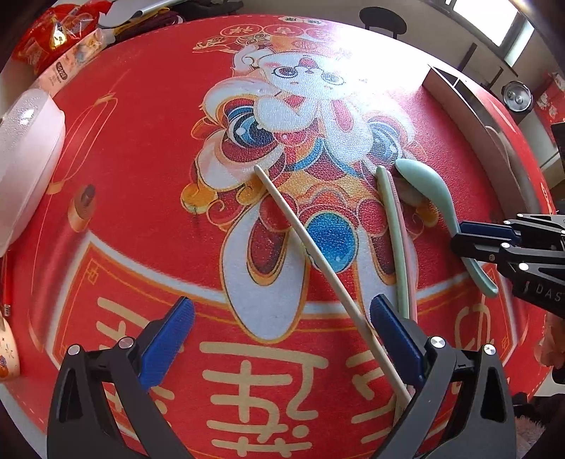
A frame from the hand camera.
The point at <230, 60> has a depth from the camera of 0.200 m.
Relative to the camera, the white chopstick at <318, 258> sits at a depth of 0.127 m.
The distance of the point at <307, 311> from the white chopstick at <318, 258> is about 0.032 m.
